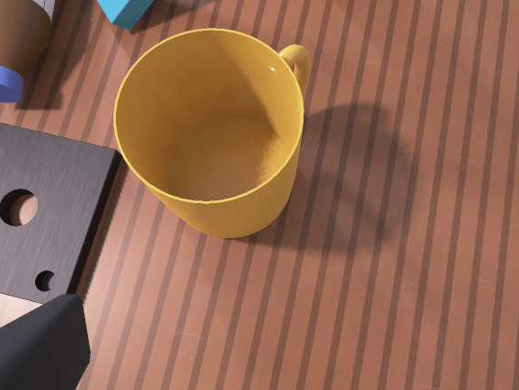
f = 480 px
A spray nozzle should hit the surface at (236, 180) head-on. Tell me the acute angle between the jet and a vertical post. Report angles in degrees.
Approximately 0 degrees.
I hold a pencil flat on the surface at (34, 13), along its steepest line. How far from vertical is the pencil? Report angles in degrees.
Approximately 24 degrees.
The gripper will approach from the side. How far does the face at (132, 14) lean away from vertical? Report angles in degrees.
Approximately 0 degrees.
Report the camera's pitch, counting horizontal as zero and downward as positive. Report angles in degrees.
Approximately 74 degrees.
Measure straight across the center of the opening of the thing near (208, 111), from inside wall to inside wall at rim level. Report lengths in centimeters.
Approximately 9.4 cm.
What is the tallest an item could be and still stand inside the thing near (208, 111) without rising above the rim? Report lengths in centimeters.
Approximately 9.9 cm.
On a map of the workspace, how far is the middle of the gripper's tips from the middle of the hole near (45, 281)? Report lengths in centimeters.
Approximately 16.6 cm.
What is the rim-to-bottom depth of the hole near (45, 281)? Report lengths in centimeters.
Approximately 0.9 cm.
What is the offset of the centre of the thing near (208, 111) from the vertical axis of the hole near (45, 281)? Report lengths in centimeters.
Approximately 14.0 cm.
